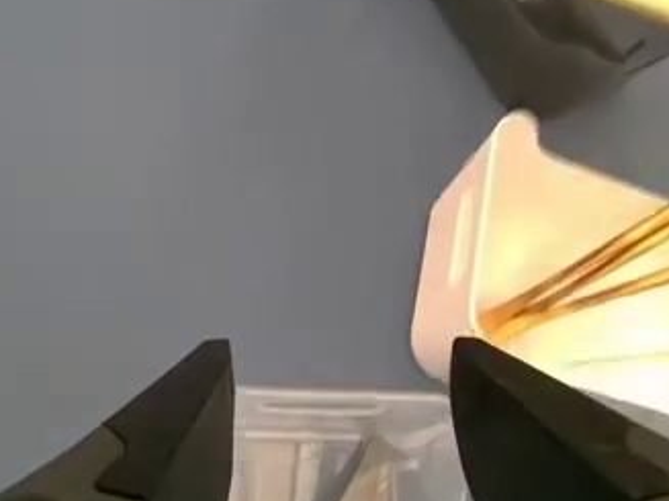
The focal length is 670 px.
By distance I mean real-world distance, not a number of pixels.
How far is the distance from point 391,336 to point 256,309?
80 mm

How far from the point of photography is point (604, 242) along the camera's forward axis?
41.4 centimetres

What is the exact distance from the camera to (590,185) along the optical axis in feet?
1.31

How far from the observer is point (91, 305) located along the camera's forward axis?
33.3cm

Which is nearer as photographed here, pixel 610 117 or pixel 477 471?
pixel 477 471

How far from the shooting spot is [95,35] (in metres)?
0.39

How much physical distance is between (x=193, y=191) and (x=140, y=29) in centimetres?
11.1

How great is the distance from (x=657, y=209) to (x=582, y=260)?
2.16 inches

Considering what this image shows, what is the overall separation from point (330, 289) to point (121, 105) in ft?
0.53

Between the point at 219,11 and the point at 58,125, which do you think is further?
the point at 219,11

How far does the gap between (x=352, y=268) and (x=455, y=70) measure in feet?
0.57

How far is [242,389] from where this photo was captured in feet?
1.13

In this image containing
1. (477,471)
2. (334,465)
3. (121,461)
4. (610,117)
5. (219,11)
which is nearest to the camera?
(121,461)

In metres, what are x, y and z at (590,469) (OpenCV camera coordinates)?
(0.025, 0.022, 0.068)

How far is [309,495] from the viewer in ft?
1.10

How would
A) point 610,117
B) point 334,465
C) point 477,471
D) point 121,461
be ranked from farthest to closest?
point 610,117, point 334,465, point 477,471, point 121,461

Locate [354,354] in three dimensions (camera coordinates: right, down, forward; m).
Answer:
(0.010, 0.058, 0.372)

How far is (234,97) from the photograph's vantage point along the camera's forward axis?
0.41 meters

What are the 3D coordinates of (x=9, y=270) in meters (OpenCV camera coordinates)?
(-0.165, 0.010, 0.325)

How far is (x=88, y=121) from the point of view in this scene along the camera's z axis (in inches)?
14.49

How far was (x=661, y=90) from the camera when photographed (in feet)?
1.75

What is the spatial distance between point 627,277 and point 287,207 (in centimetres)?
20.3

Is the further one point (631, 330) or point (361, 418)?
point (631, 330)
